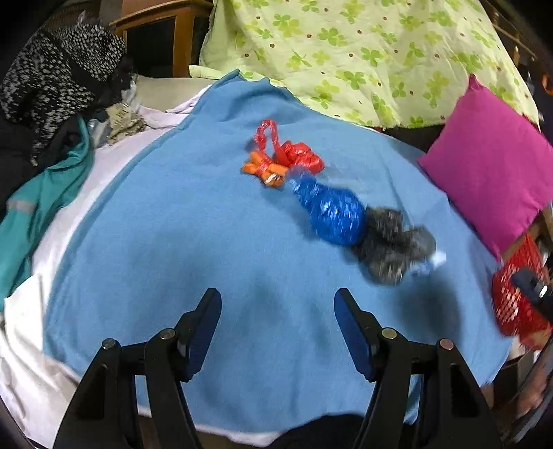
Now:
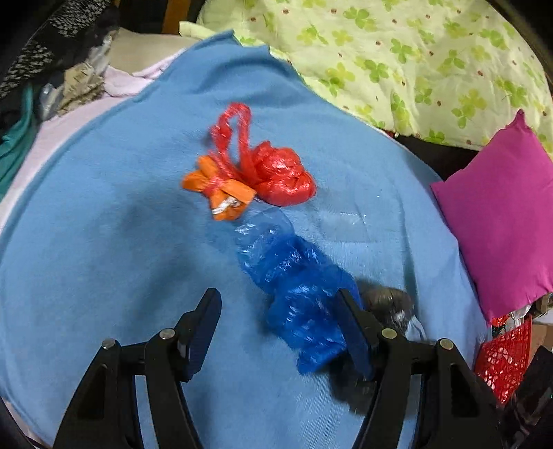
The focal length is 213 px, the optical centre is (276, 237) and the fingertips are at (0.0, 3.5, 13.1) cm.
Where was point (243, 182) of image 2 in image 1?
[280, 164]
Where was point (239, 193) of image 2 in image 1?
[278, 170]
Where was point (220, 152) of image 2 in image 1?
[261, 150]
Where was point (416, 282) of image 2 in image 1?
[409, 215]
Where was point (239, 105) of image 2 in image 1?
[269, 120]
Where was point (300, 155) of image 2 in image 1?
[310, 146]
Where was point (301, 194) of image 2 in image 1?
[315, 166]
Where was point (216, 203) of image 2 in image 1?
[266, 177]
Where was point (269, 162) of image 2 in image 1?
[293, 151]
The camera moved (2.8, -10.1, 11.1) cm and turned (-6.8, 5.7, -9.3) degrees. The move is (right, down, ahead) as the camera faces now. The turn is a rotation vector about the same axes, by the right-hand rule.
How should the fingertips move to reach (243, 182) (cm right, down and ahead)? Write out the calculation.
Match in image 1: (280, 164)
Lens distortion: small
With the camera's turn undone = (280, 164) rotated by (6.8, -5.7, 9.3) degrees = (273, 134)
Disparity in y = 134 - 182 = -48 px
Pixels from centre = 134 - 237 = -103 px
Depth = (focal length * move down - pixels from centre * move ahead) / disparity = (213 * (-10.1) - (-103) * 11.1) / (-48) = (-2151.3 - (-1143.3)) / (-48) = -1008 / (-48) = 21.0 cm
Right of the camera = (x - centre x) * depth / focal length = (243 - 276) * 21.0 / 213 = -3.3 cm
Down from the camera = (y - centre y) * depth / focal length = (182 - 237) * 21.0 / 213 = -5.4 cm
Offset = (right, down, depth) - fingertips = (-3.3, -5.4, 21.0) - (0.0, 3.5, 13.1) = (-3.3, -8.9, 7.9) cm
Would closing now pinch that exact spot? no
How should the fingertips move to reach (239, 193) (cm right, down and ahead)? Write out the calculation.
Match in image 1: (278, 170)
Lens distortion: small
With the camera's turn undone = (278, 170) rotated by (6.8, -5.7, 9.3) degrees = (270, 140)
Disparity in y = 140 - 193 = -53 px
Pixels from centre = 140 - 237 = -97 px
Depth = (focal length * move down - pixels from centre * move ahead) / disparity = (213 * (-10.1) - (-97) * 11.1) / (-53) = (-2151.3 - (-1076.7)) / (-53) = -1074.6 / (-53) = 20.3 cm
Right of the camera = (x - centre x) * depth / focal length = (239 - 276) * 20.3 / 213 = -3.5 cm
Down from the camera = (y - centre y) * depth / focal length = (193 - 237) * 20.3 / 213 = -4.2 cm
Offset = (right, down, depth) - fingertips = (-3.5, -4.2, 20.3) - (0.0, 3.5, 13.1) = (-3.5, -7.7, 7.2) cm
Would closing now pinch that exact spot? no
